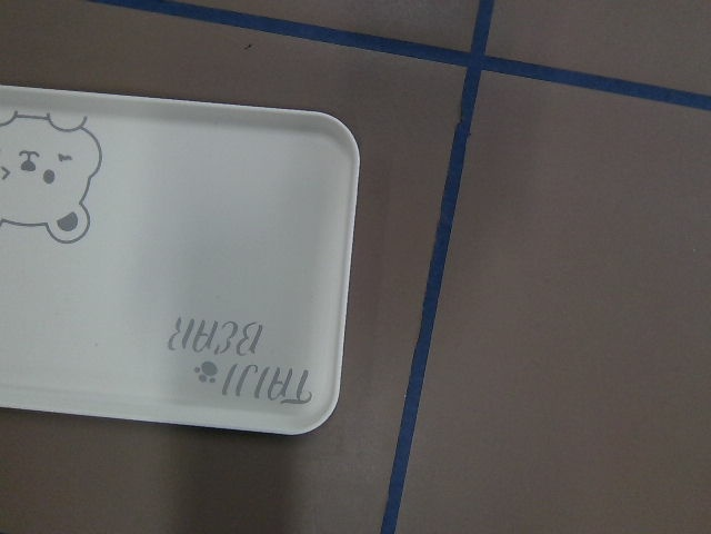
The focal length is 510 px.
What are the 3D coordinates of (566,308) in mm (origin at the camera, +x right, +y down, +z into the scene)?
(148, 31, 364)

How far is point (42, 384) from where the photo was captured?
0.365 m

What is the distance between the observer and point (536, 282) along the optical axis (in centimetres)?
36.4

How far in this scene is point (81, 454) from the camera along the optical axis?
14.46 inches

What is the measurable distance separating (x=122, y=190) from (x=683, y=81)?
403 mm

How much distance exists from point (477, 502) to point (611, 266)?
193mm

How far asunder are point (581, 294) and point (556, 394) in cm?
7.3

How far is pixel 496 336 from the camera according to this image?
14.37 inches

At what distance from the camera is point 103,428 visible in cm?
36.7

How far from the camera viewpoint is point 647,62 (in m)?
0.361

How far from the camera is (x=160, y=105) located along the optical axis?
1.173 ft

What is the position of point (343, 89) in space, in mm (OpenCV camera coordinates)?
(-9, -123, 361)

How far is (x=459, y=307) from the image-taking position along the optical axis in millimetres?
364

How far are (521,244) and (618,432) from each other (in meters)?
0.151

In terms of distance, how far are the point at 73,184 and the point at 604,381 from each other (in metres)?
0.402

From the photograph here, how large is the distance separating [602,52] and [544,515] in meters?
0.331

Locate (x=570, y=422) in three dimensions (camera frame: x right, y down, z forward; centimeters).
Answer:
(15.2, 11.2, 36.6)

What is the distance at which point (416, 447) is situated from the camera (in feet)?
1.203
